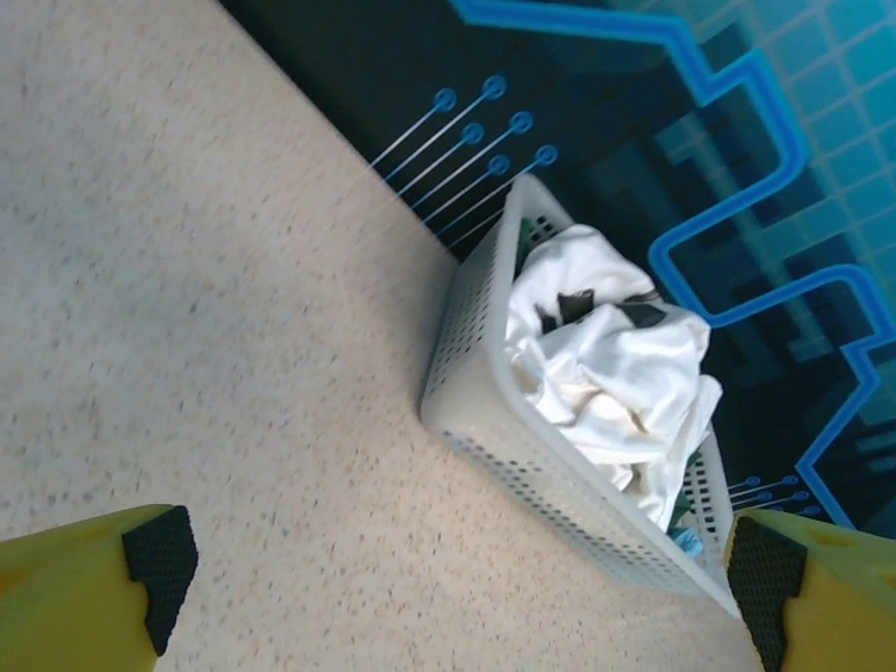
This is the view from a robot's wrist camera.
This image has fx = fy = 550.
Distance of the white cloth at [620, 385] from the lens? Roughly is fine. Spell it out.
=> Forty centimetres
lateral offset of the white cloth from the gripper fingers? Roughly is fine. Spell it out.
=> Twelve centimetres right
